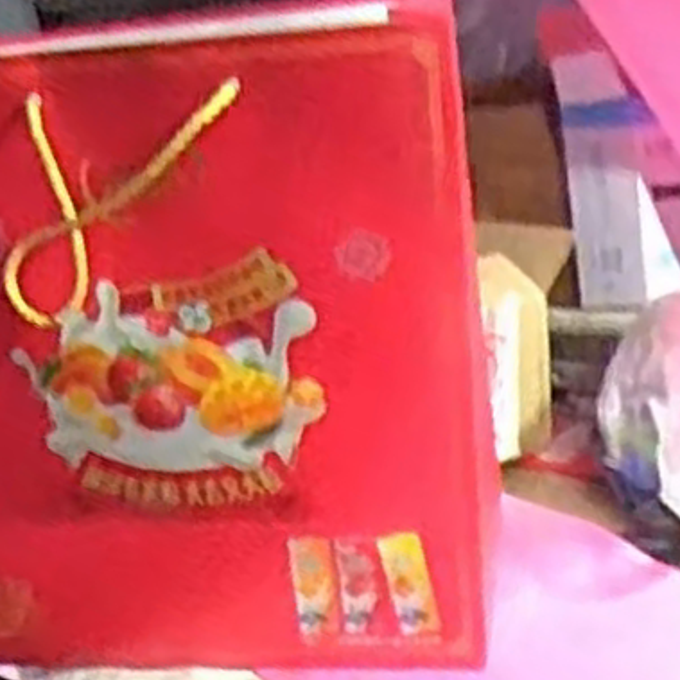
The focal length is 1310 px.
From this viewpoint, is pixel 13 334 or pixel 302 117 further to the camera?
pixel 13 334

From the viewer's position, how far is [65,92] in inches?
24.05

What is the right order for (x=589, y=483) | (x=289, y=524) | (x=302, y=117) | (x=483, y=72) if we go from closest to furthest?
(x=302, y=117) < (x=289, y=524) < (x=589, y=483) < (x=483, y=72)

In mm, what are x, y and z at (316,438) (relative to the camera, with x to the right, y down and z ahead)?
(-11, 48, 642)

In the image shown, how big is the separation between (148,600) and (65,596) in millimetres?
48

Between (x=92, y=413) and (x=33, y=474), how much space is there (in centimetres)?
5.6

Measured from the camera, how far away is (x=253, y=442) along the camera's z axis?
0.651m

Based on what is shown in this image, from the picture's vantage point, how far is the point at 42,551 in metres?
0.718

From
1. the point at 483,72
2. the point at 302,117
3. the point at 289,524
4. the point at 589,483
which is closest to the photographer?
the point at 302,117

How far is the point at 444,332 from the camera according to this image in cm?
62.9

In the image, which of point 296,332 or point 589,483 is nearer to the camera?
point 296,332

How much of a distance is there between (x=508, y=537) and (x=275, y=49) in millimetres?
358

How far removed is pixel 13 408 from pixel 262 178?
0.193 meters

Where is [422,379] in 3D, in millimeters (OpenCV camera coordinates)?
(39, 19, 630)

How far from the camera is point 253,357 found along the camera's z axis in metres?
0.640

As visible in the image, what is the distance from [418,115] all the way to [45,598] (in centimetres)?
34.8

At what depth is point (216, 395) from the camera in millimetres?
655

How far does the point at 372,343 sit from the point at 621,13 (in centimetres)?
36.4

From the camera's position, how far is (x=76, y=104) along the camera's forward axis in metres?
0.614

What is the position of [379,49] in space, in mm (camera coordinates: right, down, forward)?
(17, -125, 580)

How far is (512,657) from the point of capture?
0.677 metres

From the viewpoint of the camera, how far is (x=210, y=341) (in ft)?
2.119

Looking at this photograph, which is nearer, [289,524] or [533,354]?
[289,524]
